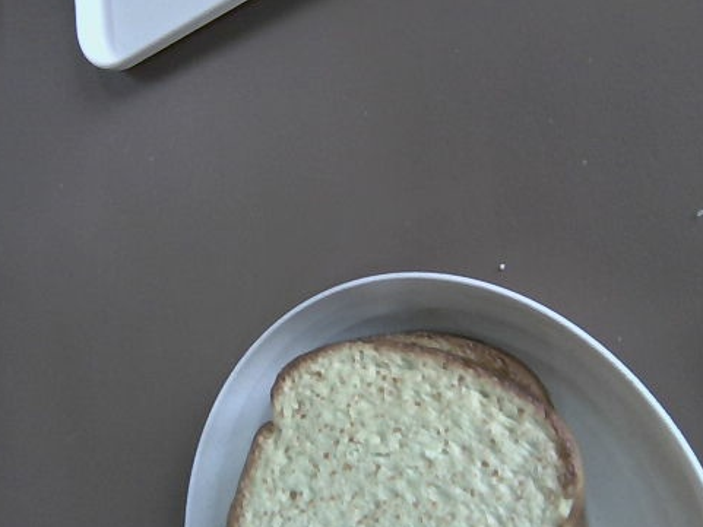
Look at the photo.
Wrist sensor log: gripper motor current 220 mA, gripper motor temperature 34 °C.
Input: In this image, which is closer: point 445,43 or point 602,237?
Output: point 602,237
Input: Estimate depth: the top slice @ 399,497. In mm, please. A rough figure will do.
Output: 221 mm
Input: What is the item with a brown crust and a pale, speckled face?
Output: A slice of bread
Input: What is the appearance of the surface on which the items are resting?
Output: The items are resting on a plain, dark greyish-brown surface.
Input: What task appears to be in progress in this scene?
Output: The task appears to involve handling or stacking slices of bread, possibly to prepare a sandwich.
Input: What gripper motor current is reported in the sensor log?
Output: 220 mA
